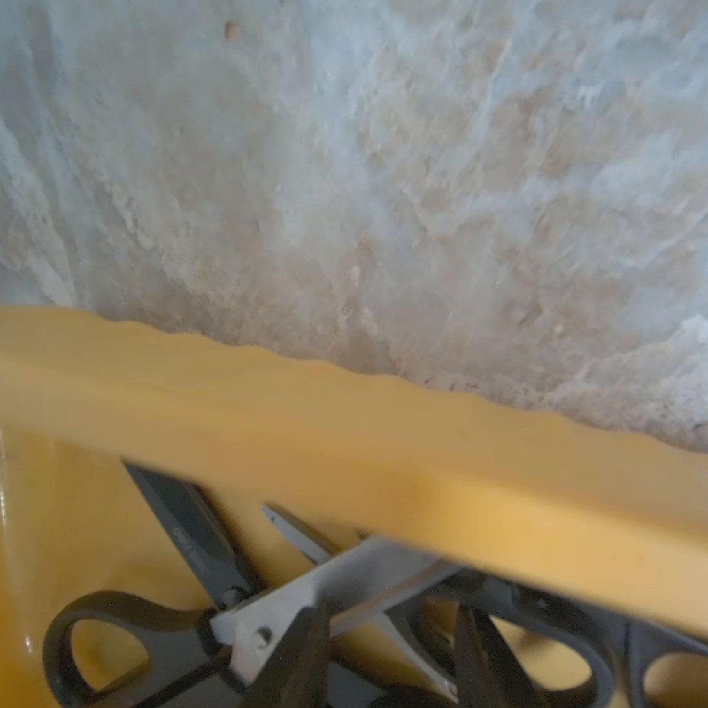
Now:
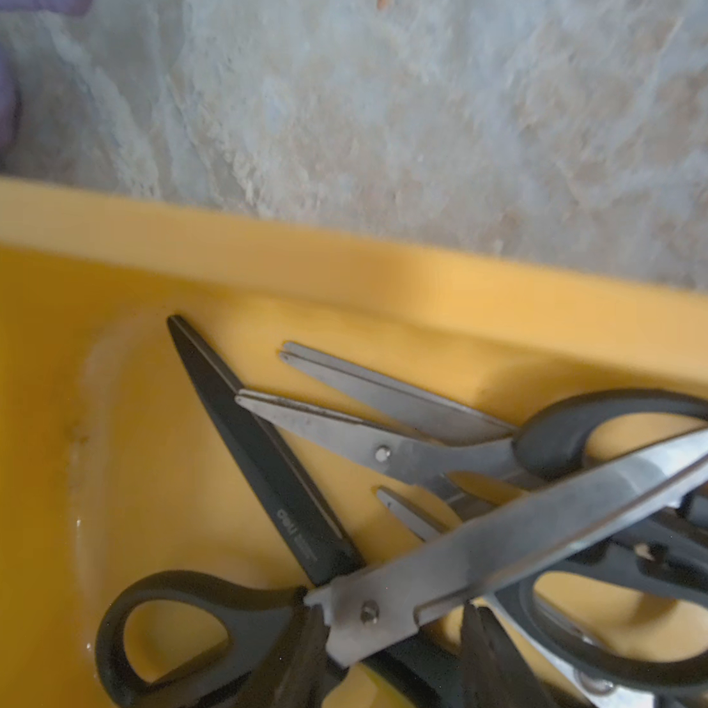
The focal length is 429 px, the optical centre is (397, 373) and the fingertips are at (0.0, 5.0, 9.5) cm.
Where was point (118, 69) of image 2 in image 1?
[2, 104]
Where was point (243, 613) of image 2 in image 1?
[156, 634]
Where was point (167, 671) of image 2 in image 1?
[110, 681]
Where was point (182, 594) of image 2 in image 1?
[108, 615]
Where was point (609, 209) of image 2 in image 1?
[456, 235]
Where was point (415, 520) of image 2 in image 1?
[306, 542]
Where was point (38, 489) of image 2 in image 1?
out of view
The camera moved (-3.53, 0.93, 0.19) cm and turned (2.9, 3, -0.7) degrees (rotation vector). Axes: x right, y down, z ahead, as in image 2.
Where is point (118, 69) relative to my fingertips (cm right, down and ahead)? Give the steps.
Match in image 1: (2, 104)
Lens distortion: small
Corrected for the turn = (2, 104) rotated by (-2.9, -3, 0.7) degrees = (-25, 116)
Disparity in x = -25 − 118 = -143 px
Pixels from centre = -25 − 397 = -422 px
Depth = (focal length × move right − pixels from centre × move ahead) / disparity = (429 × (-3.53) − (-422) × 0.19) / (-143) = (-1514.37 − (-80.18)) / (-143) = -1434.19 / (-143) = 10.0 cm
Right of the camera ≈ -6.5 cm
Down from the camera ≈ -6.6 cm
Offset = (right, down, depth) − fingertips = (-6.5, -6.6, 10.0) − (0.0, 5.0, 9.5) = (-6.5, -11.6, 0.5) cm
Between the fingers? no
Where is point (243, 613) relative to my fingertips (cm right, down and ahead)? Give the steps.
Match in image 1: (156, 634)
Lens distortion: small
Corrected for the turn = (156, 634) rotated by (-2.9, -3, 0.7) degrees = (113, 671)
Disparity in x = 113 − 243 = -130 px
Pixels from centre = 113 − 397 = -284 px
Depth = (focal length × move right − pixels from centre × move ahead) / disparity = (429 × (-3.53) − (-284) × 0.19) / (-130) = (-1514.37 − (-53.96)) / (-130) = -1460.41 / (-130) = 11.2 cm
Right of the camera ≈ -4.0 cm
Down from the camera ≈ 5.9 cm
Offset = (right, down, depth) − fingertips = (-4.0, 5.9, 11.2) − (0.0, 5.0, 9.5) = (-4.0, 0.9, 1.7) cm
Between the fingers? maybe
